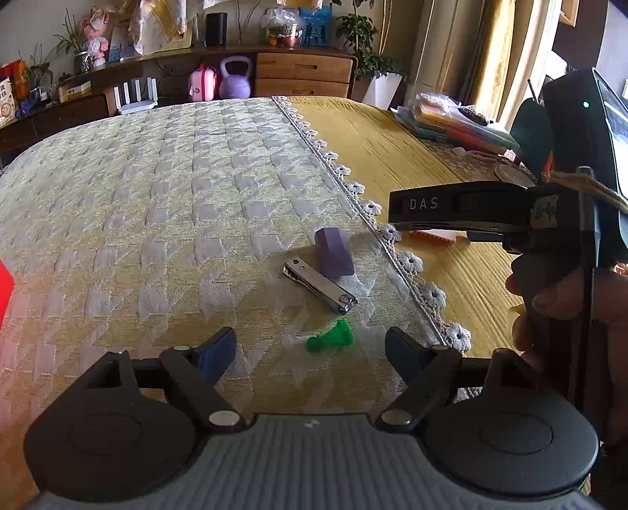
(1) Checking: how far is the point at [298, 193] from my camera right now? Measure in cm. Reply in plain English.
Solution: That's 26.7 cm.
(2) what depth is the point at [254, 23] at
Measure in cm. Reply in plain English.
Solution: Close to 127.3 cm.
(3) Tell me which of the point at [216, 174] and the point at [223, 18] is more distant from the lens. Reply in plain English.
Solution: I think the point at [223, 18].
